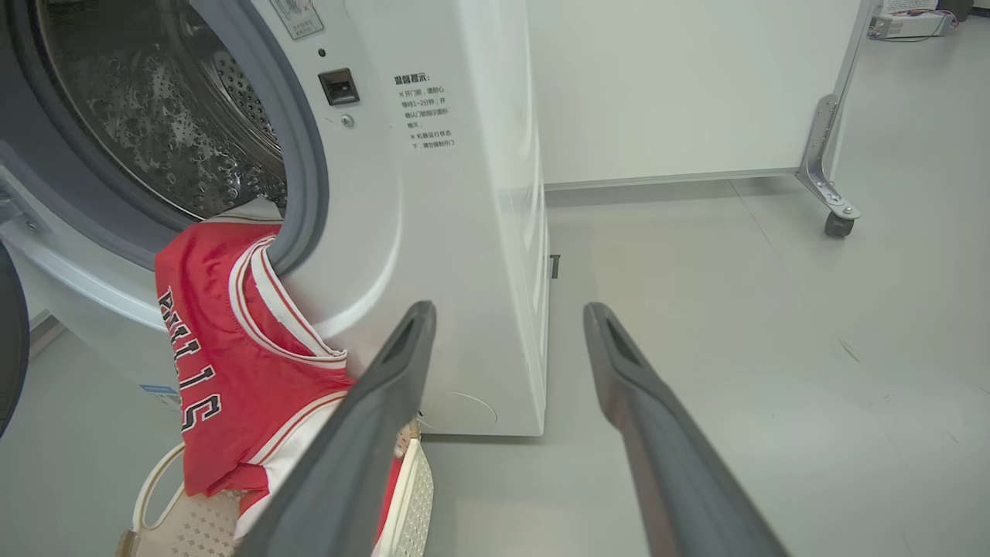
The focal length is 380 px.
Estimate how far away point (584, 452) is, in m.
0.496
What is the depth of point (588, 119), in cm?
79.7
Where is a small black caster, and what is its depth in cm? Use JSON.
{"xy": [837, 225], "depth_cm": 70.8}
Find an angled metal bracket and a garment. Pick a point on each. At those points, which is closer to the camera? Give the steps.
Angled metal bracket: pixel (813, 176), depth ≈ 79.2 cm
Garment: pixel (266, 381), depth ≈ 38.8 cm
Compare the depths: 38.8 < 79.2
Closer to the camera: garment
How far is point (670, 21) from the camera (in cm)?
66.7
